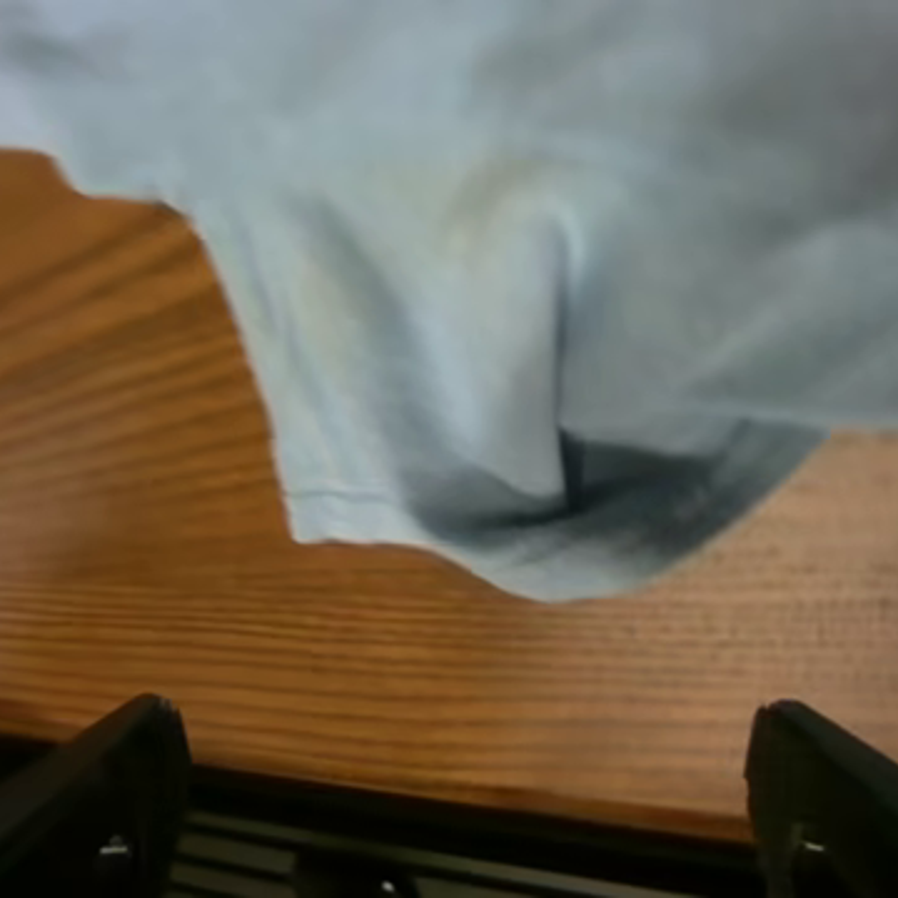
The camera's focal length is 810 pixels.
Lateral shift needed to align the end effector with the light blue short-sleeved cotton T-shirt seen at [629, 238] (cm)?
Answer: 3.2 centimeters right
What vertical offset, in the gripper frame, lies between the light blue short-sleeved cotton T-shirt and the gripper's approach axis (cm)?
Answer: 4.2 centimeters up
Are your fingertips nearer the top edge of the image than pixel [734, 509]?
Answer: no
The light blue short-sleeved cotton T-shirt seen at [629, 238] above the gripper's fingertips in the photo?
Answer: yes
